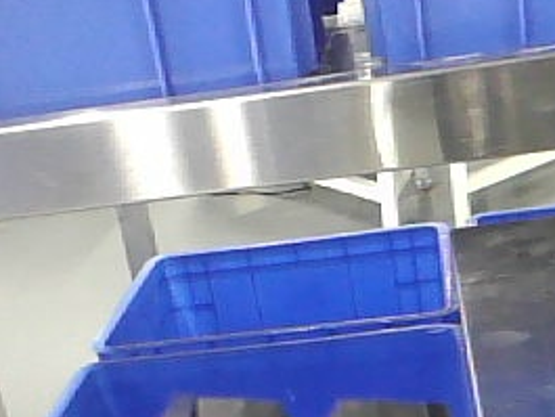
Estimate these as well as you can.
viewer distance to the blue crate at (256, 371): 1.121 meters
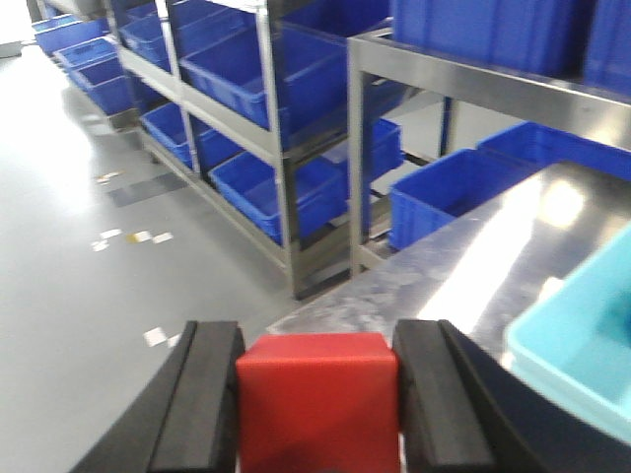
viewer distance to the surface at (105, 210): 2.131 meters
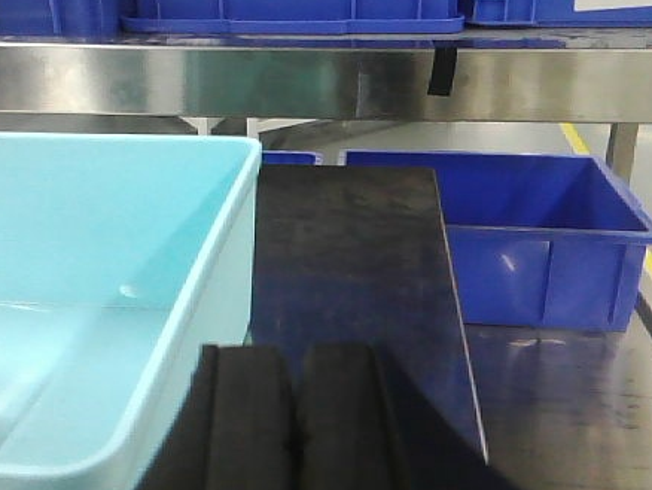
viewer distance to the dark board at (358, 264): 0.470 meters
